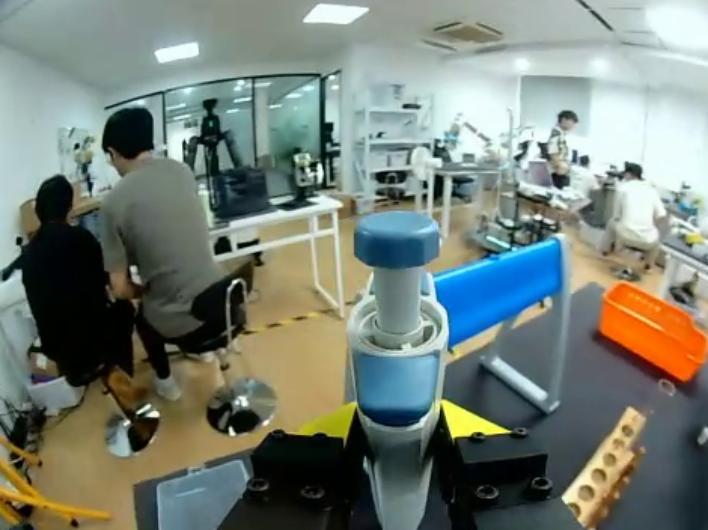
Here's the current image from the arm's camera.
depth from camera for the pipette near x=395, y=344
(Unit: meters) Digits only.
=> 0.08
depth from camera for the spot at x=660, y=392
(Unit: meters) Digits only.
=> 0.36
depth from camera for the spot at x=283, y=368
(Unit: meters) Digits only.
=> 1.64
depth from camera for the spot at x=368, y=163
(Unit: meters) Digits only.
=> 4.36
